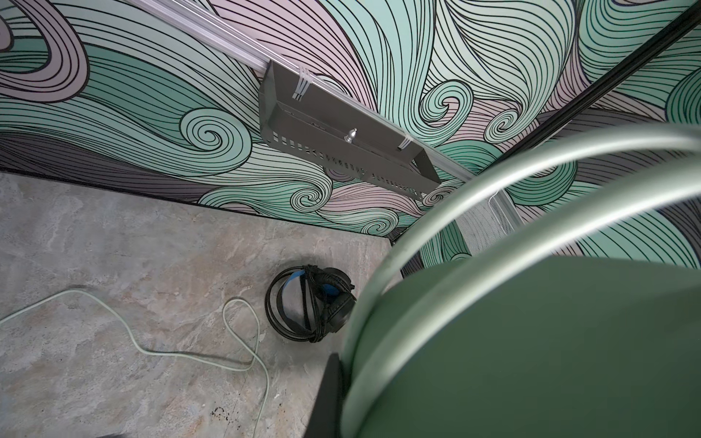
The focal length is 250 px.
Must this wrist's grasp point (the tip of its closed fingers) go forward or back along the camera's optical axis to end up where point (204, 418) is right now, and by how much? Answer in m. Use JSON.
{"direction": "forward", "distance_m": 0.328}

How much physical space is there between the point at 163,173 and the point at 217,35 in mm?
329

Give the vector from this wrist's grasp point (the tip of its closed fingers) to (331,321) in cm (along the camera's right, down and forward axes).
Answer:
(-3.2, 16.3, 49.0)

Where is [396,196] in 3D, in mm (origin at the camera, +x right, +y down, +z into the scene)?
(174, -92, 837)

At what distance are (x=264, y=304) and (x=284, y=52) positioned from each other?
0.491 meters

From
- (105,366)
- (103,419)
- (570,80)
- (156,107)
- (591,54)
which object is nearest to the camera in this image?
(103,419)

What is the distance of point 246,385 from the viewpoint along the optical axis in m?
0.482

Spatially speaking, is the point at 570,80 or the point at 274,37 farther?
the point at 570,80

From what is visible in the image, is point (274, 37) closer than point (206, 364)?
Yes

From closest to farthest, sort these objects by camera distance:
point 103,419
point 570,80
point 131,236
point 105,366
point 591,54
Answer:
point 103,419 < point 105,366 < point 131,236 < point 591,54 < point 570,80

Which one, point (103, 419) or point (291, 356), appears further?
point (291, 356)

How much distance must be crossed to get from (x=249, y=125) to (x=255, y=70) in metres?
0.110

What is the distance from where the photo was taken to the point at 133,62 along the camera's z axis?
387mm

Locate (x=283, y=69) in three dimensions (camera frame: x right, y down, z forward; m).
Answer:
(-0.101, -0.240, 0.406)

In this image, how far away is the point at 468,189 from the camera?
7.0cm

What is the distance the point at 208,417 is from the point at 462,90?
0.794 metres

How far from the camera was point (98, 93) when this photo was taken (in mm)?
408

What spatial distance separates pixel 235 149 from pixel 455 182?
0.684 metres

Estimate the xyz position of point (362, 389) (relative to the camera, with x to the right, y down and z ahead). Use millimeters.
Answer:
(4, 39, 63)

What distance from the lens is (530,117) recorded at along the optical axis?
672 mm

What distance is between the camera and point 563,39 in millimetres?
514

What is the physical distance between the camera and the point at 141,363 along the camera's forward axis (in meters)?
0.413

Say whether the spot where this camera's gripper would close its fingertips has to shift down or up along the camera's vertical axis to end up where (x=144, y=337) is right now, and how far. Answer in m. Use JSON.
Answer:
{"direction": "down", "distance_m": 0.134}

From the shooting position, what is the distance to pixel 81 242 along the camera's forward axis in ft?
1.476

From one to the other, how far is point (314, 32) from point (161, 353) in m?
0.580

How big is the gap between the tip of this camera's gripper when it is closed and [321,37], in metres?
0.476

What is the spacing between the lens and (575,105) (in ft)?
2.135
